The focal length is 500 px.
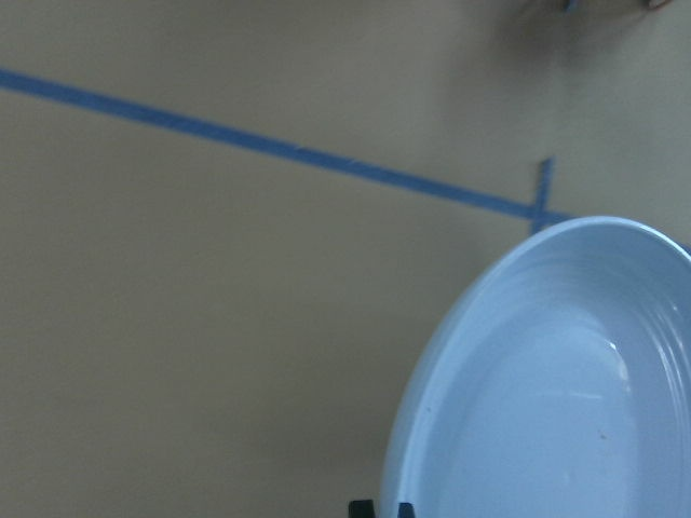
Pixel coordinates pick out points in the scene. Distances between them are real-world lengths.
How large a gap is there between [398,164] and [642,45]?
8.51 inches

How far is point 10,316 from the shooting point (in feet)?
0.830

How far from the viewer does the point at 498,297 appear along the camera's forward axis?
0.631ft

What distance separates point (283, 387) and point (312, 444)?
3.7cm

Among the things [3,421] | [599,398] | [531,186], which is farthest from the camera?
[531,186]

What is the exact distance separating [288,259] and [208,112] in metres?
0.094

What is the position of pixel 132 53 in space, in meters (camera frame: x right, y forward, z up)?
(-0.117, 0.275, 0.114)

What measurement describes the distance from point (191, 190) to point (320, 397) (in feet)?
0.454

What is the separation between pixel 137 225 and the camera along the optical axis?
271mm

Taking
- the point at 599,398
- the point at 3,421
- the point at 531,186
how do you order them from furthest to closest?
the point at 531,186
the point at 3,421
the point at 599,398

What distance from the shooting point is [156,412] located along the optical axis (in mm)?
268

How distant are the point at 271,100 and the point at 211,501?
0.744 ft

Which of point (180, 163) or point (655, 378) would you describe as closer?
point (655, 378)

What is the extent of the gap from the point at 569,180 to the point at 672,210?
89 millimetres

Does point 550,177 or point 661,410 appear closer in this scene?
point 661,410

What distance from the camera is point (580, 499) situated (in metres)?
0.214

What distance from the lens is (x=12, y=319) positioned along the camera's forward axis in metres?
0.253

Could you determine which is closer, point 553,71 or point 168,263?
point 168,263

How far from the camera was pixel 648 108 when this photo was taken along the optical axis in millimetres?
364

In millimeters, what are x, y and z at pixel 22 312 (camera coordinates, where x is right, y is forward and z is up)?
(-165, 255, -26)

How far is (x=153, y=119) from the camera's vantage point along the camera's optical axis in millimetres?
276

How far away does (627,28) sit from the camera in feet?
1.192

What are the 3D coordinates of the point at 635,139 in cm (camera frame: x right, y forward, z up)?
(20.8, 36.0, 8.8)
